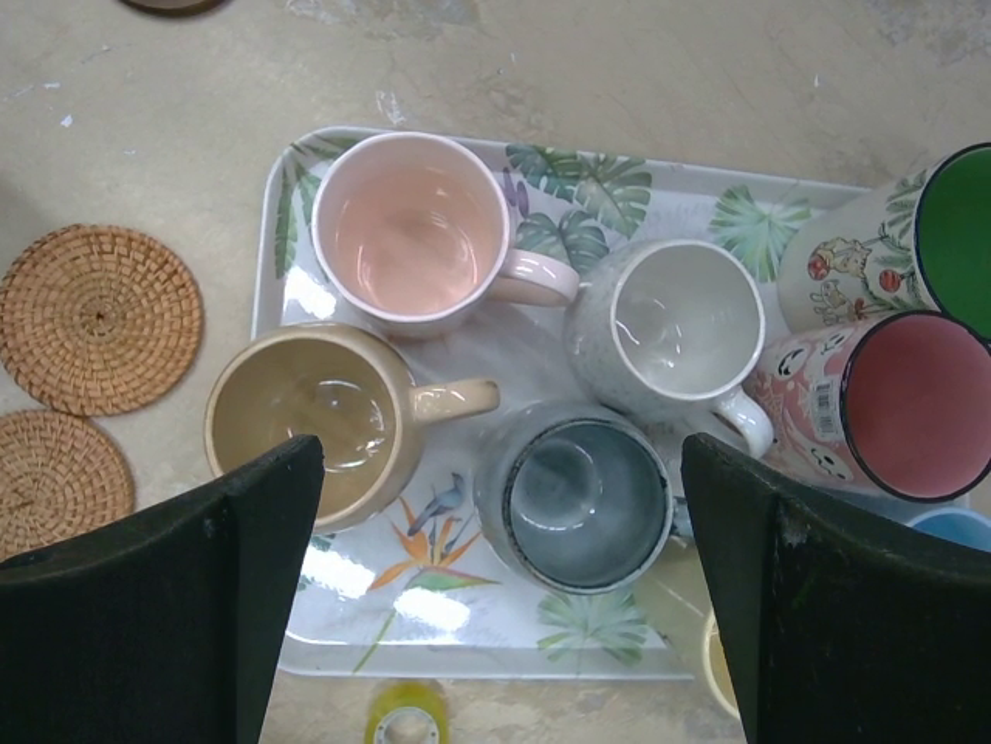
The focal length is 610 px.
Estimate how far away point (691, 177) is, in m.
0.38
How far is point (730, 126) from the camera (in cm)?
39.6
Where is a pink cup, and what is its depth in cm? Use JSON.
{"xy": [875, 403], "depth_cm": 33.9}
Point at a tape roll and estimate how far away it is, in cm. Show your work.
Location: (408, 713)
Endpoints: (370, 713), (445, 713)
Apparent span = 445 - 370 = 75 px
Physical span: about 4.3 cm
Distance from the camera = focal length * physical span / apparent span = 610 * 4.3 / 75 = 35.0 cm
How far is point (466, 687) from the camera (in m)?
0.36
